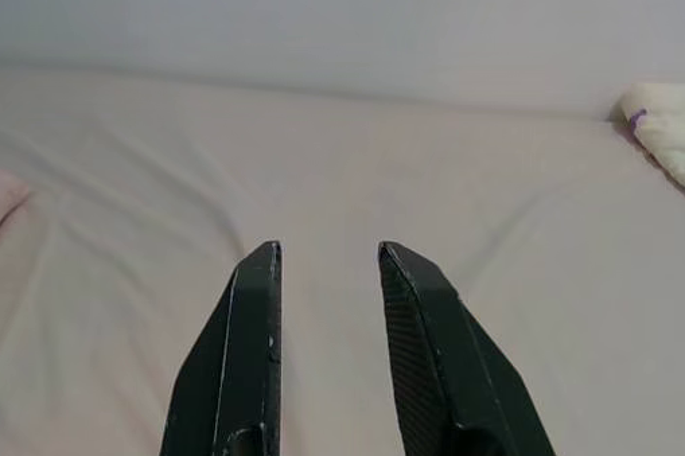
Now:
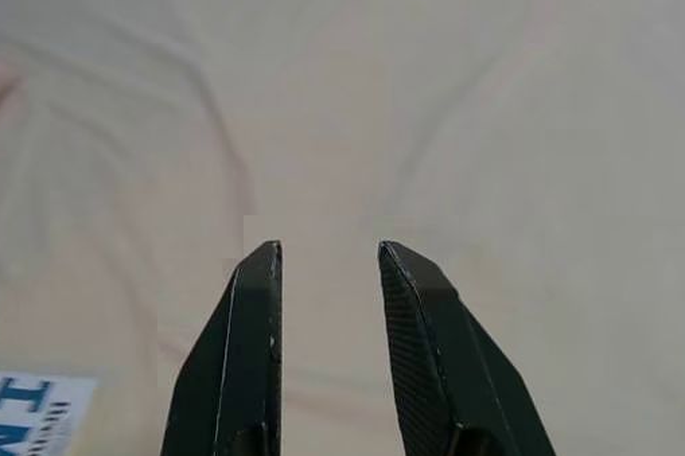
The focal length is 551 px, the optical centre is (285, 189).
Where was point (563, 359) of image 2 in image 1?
out of view
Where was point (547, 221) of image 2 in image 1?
[571, 406]
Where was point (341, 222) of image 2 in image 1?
[373, 390]
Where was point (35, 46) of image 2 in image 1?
[47, 161]
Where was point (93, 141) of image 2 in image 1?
[110, 273]
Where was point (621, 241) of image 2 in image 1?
[643, 434]
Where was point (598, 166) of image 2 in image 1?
[608, 351]
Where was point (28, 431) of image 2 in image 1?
out of view
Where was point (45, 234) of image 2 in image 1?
[55, 376]
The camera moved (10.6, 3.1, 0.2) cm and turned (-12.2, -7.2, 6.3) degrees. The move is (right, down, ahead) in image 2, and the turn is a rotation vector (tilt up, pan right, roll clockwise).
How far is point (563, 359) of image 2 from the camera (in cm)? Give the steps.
In image 1: out of view, so can't triangulate
Depth by eye ~ 40.7 cm
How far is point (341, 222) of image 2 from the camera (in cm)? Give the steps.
In image 1: (373, 390)
Lens distortion: small
Corrected for the turn = (373, 390) rotated by (12.2, 7.2, -6.3) degrees = (455, 255)
Parallax in x = 455 - 341 = 114 px
Pixels from centre = 455 - 285 = 170 px
Depth = (focal length * move right - pixels from centre * move ahead) / parallax = (551 * 10.6 - 170 * 0.2) / 114 = (5840.6 - 34) / 114 = 5806.6 / 114 = 50.9 cm
